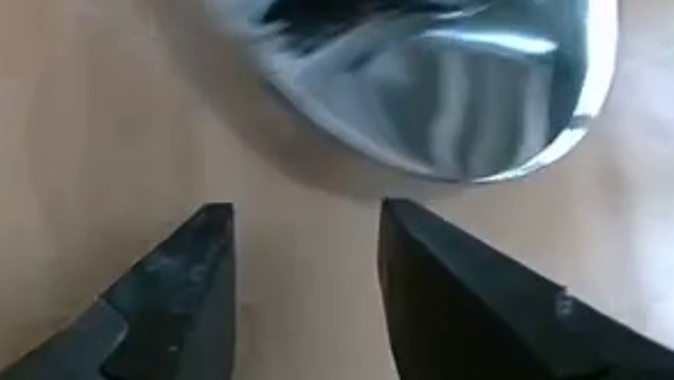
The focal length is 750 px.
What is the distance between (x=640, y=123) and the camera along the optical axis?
0.183 meters

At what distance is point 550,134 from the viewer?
0.472ft

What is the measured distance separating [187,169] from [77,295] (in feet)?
0.083

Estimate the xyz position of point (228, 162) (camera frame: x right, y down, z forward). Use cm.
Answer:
(-1.7, -0.4, 11.9)

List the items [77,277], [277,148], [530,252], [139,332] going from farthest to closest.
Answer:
[530,252] > [277,148] > [77,277] > [139,332]

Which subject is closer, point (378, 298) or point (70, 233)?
point (70, 233)

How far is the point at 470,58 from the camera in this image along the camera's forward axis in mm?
135

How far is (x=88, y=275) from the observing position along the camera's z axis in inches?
4.07

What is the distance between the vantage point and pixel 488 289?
0.080 m

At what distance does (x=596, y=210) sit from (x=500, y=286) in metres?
0.096

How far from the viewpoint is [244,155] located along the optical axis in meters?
0.121

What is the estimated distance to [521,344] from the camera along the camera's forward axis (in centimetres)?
6.9

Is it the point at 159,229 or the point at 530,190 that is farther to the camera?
the point at 530,190

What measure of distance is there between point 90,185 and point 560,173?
0.100 metres

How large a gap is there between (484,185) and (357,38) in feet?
0.145

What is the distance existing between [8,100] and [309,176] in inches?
1.99

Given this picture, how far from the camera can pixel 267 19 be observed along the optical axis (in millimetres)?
118

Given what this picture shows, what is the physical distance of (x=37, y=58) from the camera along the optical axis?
103mm

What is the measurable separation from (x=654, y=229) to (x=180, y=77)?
0.382 ft

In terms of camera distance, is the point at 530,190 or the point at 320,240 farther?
the point at 530,190

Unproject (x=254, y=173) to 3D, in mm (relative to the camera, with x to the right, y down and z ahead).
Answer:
(-14, -3, 121)

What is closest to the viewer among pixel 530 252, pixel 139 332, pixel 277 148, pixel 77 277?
pixel 139 332

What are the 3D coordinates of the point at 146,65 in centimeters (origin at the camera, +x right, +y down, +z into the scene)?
(-3.0, -1.9, 11.3)
